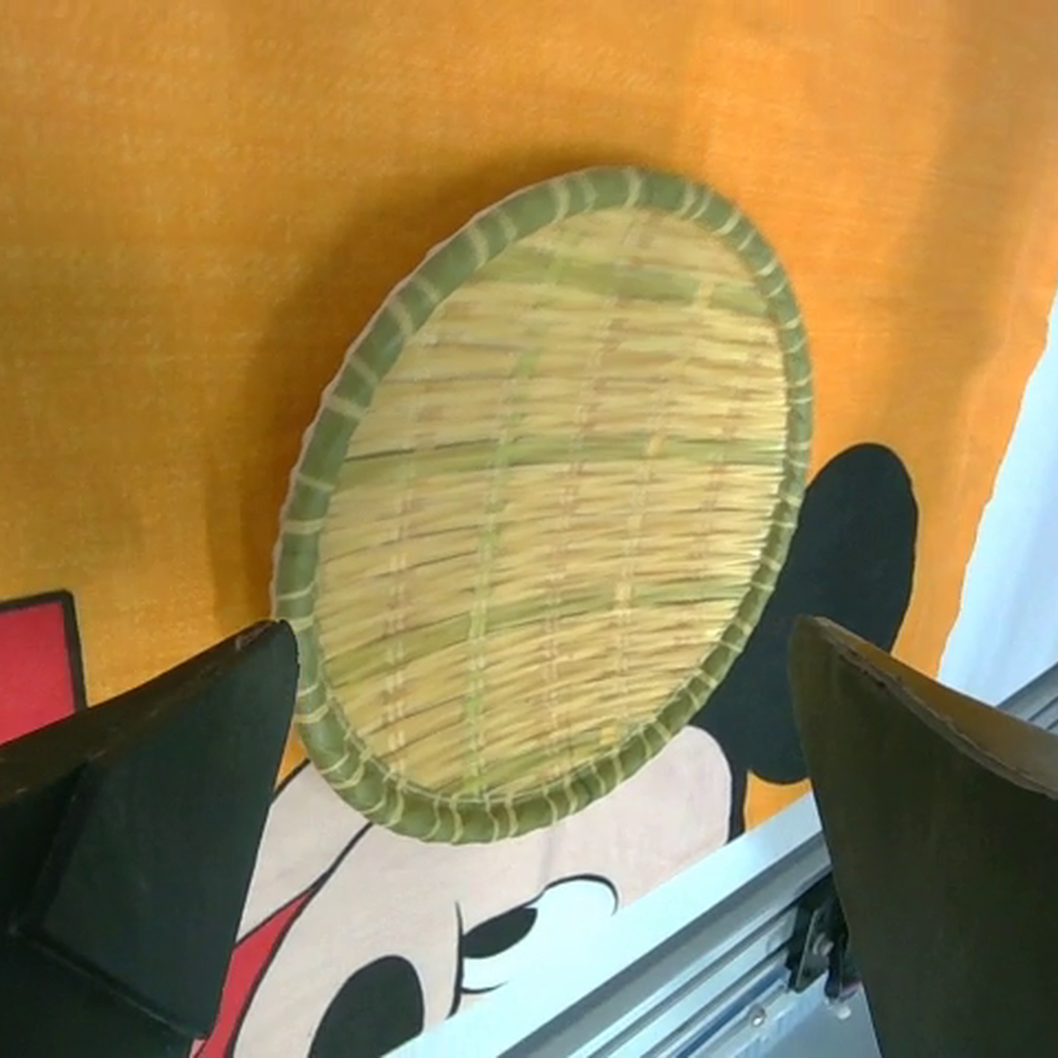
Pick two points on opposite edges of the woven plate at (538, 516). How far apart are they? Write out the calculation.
Real size ≈ 17.1 cm
Opposite edges: (418, 836), (667, 174)
Size in pixels = sqrt((667 - 418)^2 + (836 - 174)^2) = 707 px
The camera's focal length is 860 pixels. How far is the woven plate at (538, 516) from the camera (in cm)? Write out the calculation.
Depth = focal length * real size / size in pixels = 860 * 17.1 / 707 = 20.8 cm
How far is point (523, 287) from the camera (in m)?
0.19
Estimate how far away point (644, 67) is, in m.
0.20
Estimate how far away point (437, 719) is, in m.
0.22
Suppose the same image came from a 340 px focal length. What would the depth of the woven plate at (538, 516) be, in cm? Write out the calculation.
Depth = focal length * real size / size in pixels = 340 * 17.1 / 707 = 8.2 cm
